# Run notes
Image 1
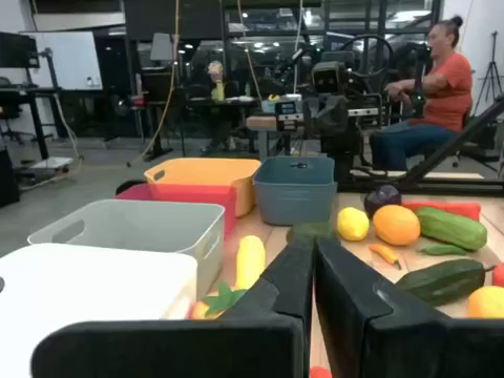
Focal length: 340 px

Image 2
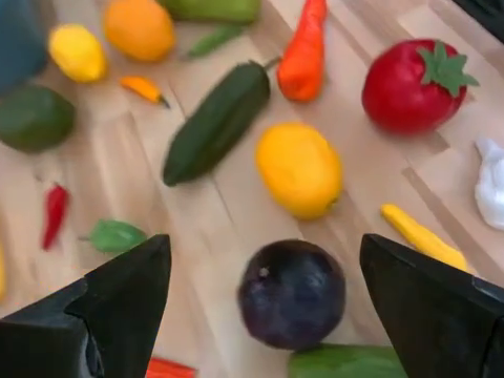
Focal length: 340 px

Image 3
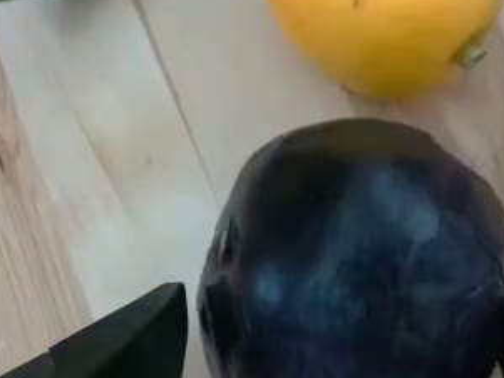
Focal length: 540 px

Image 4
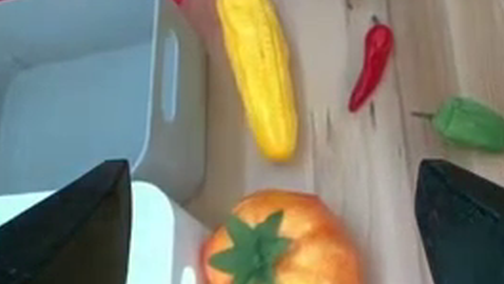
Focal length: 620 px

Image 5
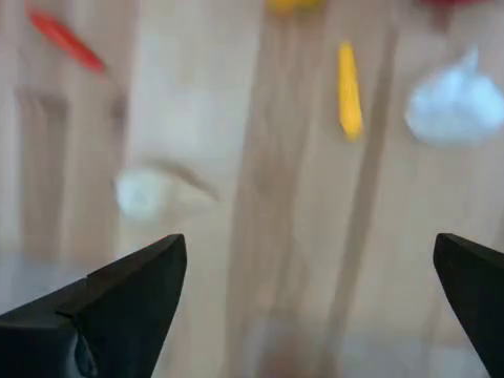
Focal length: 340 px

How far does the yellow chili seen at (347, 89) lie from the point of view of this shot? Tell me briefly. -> 0.23 meters, roughly.
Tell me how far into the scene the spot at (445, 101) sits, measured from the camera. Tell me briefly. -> Roughly 0.20 meters from the viewpoint.
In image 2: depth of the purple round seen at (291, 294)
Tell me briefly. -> That's 0.17 meters.
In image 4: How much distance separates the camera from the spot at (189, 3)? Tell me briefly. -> Roughly 0.45 meters from the viewpoint.
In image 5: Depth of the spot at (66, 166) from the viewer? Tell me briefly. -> Depth: 0.27 meters.
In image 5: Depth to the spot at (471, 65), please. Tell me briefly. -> Around 0.24 meters.
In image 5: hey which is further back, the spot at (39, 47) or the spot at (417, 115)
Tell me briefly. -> The spot at (39, 47), by depth.
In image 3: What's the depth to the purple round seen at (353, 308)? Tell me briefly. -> Estimated at 0.08 meters.
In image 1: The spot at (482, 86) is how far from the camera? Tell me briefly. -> About 3.67 meters.
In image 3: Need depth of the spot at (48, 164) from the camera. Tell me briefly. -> 0.16 meters or so.
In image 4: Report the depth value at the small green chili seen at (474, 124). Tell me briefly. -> About 0.32 meters.
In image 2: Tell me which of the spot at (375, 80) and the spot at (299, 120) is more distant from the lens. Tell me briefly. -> I think the spot at (299, 120).
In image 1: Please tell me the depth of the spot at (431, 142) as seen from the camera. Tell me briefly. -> Around 2.17 meters.
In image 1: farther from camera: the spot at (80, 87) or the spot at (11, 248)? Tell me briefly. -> It's the spot at (80, 87).
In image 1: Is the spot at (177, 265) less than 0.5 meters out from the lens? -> yes
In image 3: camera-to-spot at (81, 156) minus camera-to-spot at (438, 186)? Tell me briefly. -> Roughly 0.07 meters farther from the camera.
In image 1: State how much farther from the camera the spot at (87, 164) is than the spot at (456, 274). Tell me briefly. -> It's 4.43 meters deeper.
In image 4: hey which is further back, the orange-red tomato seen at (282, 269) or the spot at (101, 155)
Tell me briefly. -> The farther one is the spot at (101, 155).
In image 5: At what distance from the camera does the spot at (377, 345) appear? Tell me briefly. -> Somewhere near 0.27 meters.
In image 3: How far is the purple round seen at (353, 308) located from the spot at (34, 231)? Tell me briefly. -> 0.11 meters or so.
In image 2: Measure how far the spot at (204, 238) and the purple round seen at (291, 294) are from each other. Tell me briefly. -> 0.11 meters or so.
